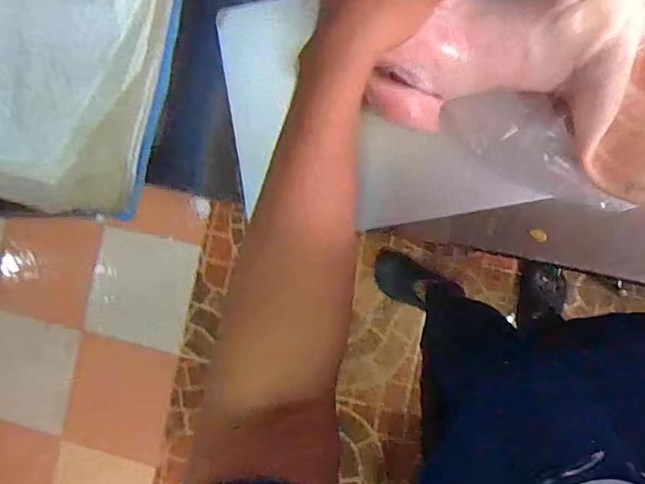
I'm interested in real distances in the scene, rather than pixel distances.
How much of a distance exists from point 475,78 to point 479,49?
0.078 ft

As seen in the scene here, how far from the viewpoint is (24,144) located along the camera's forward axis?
477 mm

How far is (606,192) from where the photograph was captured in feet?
1.123

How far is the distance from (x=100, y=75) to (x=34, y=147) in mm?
89

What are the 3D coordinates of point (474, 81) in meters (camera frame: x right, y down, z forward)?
(0.119, -0.123, 0.358)

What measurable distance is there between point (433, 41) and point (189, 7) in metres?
0.255

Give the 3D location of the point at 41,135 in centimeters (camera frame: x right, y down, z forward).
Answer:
(-22.7, -9.3, 46.9)

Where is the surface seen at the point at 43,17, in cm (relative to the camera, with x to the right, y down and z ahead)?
(-22.5, -19.1, 45.9)

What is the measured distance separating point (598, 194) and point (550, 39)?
0.123 metres

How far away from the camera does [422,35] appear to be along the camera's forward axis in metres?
0.340

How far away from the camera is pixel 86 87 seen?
44.5cm

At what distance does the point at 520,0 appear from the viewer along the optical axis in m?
0.376

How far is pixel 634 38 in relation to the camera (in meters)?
0.323

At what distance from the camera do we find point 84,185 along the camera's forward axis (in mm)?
460

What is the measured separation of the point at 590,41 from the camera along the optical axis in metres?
0.314

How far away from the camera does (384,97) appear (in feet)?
1.219

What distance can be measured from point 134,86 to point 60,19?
89 millimetres

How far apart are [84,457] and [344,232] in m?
1.626
